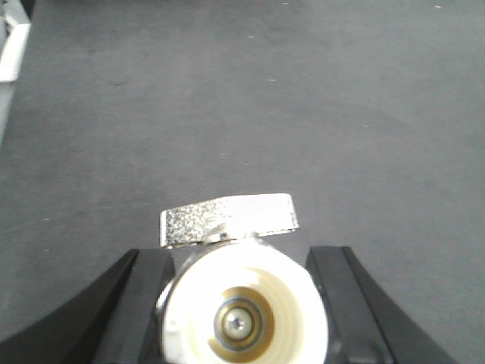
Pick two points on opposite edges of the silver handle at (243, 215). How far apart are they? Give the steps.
Real size ≈ 5.2 cm
Endpoints: (160, 227), (294, 209)
Size in the image = √((294 - 160)² + (227 - 209)²) = 135 px
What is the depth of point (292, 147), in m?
0.57
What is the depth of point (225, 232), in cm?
12.4
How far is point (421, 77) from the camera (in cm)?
66.7
